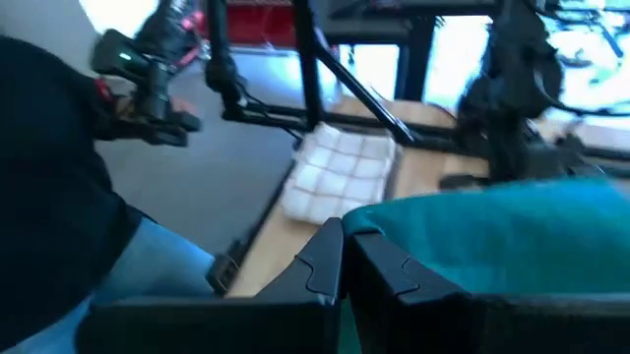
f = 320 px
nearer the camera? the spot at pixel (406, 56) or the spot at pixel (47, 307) The spot at pixel (47, 307).
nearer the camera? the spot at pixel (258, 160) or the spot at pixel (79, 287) The spot at pixel (79, 287).
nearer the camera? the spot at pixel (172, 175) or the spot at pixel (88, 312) The spot at pixel (88, 312).
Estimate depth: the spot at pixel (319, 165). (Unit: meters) 0.655 m.
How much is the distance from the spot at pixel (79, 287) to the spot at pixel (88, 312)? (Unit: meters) 0.087 m.
